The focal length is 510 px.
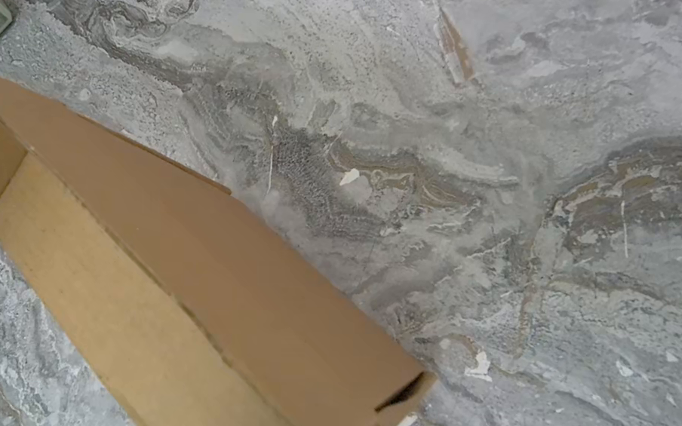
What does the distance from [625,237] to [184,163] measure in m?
0.249

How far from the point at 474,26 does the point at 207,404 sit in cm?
27.2

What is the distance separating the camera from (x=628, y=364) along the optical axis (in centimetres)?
27.3

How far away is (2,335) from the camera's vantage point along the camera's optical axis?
31.6cm

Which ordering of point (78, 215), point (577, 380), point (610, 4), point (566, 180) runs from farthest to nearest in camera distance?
point (610, 4) → point (566, 180) → point (577, 380) → point (78, 215)

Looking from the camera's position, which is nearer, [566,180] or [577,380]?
[577,380]

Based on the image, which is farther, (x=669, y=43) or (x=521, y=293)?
(x=669, y=43)

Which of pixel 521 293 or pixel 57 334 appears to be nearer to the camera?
pixel 521 293

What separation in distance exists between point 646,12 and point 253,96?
0.219m

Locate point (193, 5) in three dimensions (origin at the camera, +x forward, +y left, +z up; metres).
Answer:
(0.366, 0.112, 0.145)

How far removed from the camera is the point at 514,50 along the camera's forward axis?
0.323m

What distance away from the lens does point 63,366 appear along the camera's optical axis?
30.5 cm

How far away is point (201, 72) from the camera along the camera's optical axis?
0.350 metres

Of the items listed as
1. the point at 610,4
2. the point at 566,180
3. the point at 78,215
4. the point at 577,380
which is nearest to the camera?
the point at 78,215

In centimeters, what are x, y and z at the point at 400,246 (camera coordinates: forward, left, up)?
(30.1, -2.9, -1.8)

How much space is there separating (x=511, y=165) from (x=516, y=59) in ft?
0.197

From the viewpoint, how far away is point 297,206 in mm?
314

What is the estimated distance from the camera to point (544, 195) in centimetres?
29.9

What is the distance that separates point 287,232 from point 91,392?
0.159 metres

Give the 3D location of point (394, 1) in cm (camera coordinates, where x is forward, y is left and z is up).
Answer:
(34.2, -2.9, 12.6)

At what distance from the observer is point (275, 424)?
0.415ft

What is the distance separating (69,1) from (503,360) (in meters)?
0.401

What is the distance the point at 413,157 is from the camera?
31.3cm
